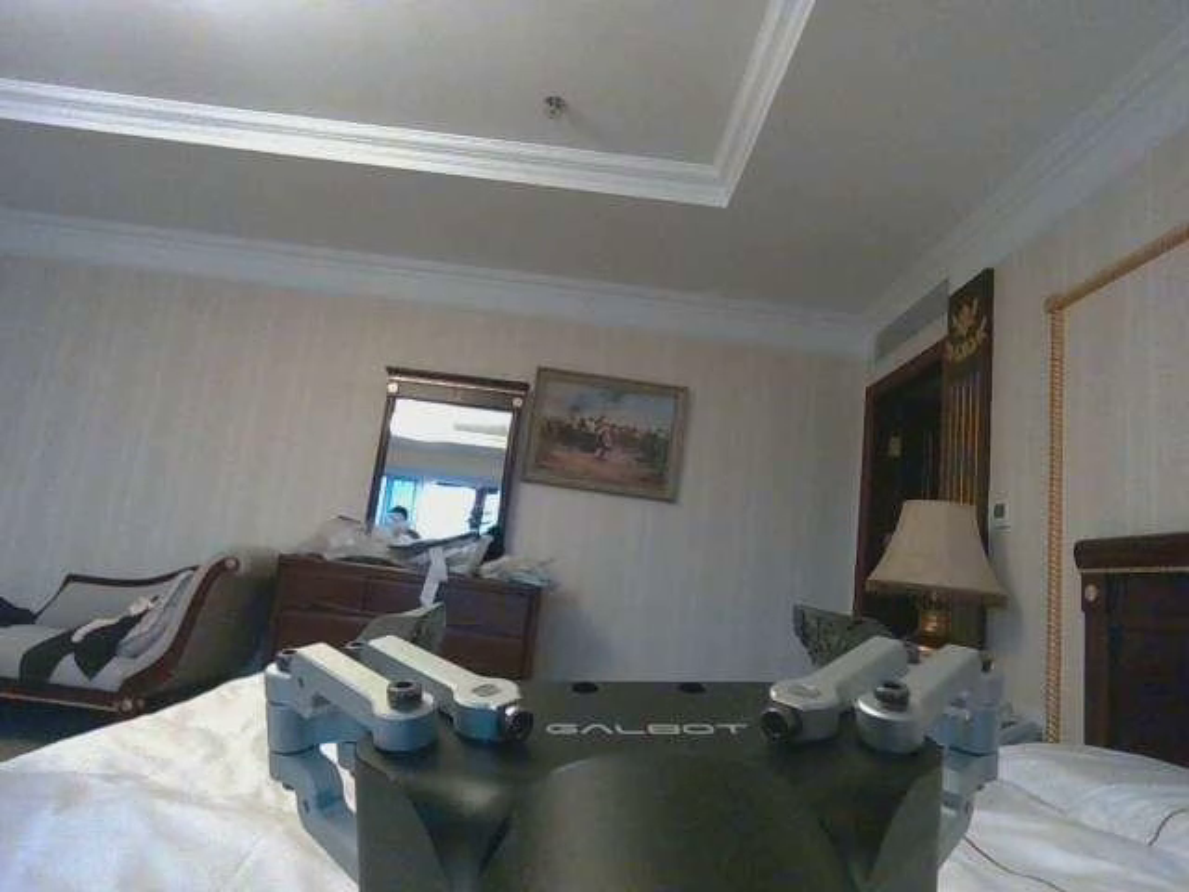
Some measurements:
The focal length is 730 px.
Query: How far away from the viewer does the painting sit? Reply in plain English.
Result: It's about 3.8m away.
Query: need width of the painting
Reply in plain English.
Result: 0.8m, roughly.
